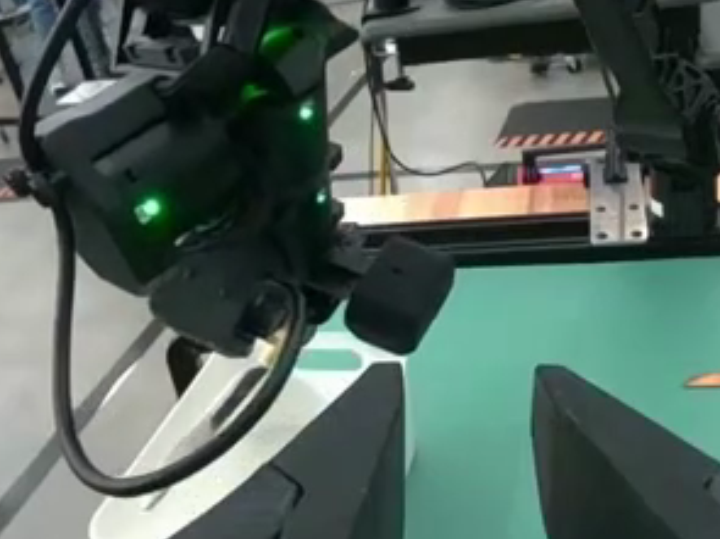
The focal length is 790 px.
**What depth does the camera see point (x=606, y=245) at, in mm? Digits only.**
687

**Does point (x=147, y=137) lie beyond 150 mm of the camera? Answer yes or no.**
yes

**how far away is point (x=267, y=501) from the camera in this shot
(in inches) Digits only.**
2.6

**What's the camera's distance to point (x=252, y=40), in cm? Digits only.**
30.9

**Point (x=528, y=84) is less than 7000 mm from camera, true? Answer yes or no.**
yes

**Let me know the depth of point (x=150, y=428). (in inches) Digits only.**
79.6

